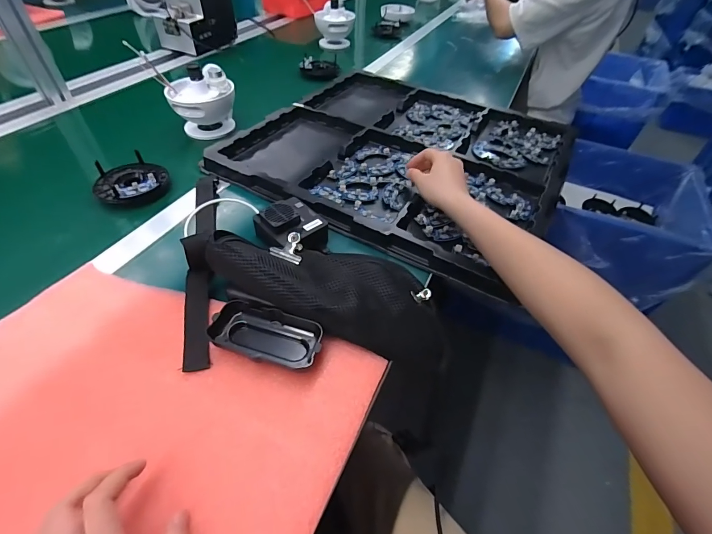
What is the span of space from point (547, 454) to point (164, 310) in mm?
1040

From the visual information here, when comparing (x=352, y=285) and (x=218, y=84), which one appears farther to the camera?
(x=218, y=84)

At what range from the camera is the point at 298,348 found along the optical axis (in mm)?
361

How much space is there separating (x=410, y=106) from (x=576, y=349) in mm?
641

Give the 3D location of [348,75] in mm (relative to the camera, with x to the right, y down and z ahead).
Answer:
(-19, -454, 842)

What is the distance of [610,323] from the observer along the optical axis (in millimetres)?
293

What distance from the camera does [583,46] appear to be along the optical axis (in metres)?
1.058

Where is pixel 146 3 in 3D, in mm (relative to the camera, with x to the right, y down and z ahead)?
(-681, -857, 1156)

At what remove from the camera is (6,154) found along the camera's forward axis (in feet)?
4.149

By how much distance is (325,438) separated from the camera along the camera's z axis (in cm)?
31.5

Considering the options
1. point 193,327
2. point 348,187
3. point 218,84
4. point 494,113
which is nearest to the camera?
point 193,327

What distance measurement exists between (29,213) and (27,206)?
0.100 feet

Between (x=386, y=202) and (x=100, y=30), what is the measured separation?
1440mm

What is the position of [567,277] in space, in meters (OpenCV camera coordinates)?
(0.198, 0.009, 0.333)

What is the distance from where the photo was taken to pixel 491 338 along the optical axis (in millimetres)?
1168

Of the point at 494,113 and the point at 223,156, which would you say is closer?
the point at 223,156

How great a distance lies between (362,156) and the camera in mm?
631

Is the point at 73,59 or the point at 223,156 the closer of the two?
the point at 223,156

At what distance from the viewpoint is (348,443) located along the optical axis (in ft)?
1.029

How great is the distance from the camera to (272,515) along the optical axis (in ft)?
0.903

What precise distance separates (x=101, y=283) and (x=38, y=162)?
1.371 metres

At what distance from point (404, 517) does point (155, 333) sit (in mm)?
386

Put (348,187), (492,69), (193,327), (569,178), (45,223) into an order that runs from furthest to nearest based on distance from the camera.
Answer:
1. (45,223)
2. (569,178)
3. (492,69)
4. (348,187)
5. (193,327)
